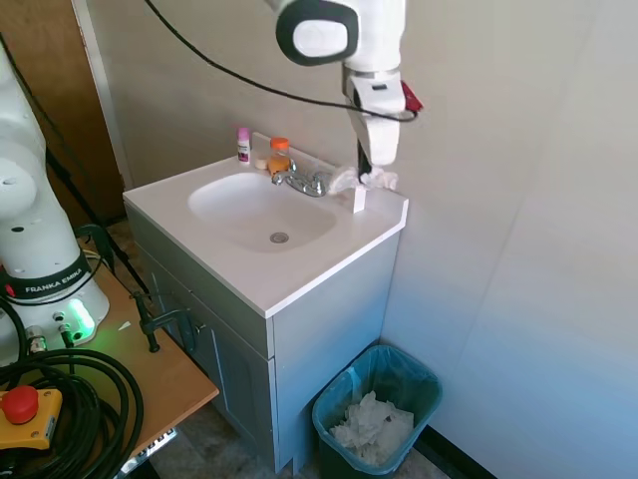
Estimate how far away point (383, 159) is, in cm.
58.2
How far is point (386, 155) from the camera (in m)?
0.578
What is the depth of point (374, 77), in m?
0.552
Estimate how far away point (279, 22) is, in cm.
50.4
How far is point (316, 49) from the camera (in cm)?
51.2
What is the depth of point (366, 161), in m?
0.680
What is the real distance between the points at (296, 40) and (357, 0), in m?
0.090
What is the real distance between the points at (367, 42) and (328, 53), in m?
0.056
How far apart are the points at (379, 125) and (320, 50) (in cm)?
12.7
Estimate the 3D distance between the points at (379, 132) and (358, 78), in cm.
8.3
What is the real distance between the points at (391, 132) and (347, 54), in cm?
12.1
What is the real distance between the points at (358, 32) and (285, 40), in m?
0.096
